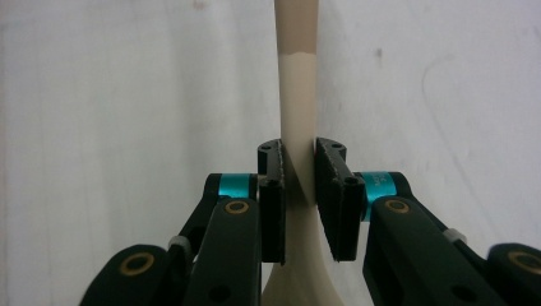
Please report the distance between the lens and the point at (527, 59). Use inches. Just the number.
7.6
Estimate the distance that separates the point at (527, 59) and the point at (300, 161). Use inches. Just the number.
8.2
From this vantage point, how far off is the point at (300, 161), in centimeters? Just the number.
9.7
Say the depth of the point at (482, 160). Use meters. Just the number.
0.171
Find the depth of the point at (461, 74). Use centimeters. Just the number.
19.0
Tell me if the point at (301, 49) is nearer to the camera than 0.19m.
yes
